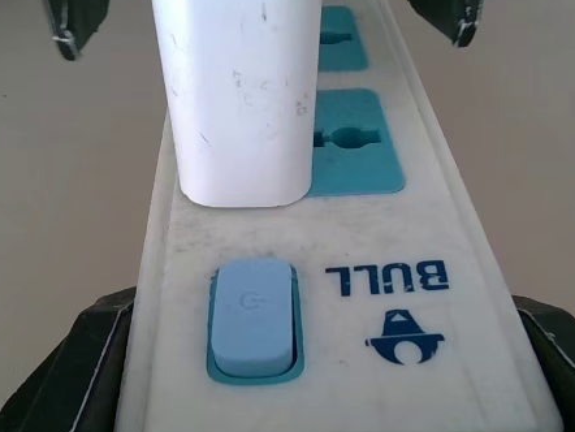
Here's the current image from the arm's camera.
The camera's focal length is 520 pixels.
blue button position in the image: 251,320
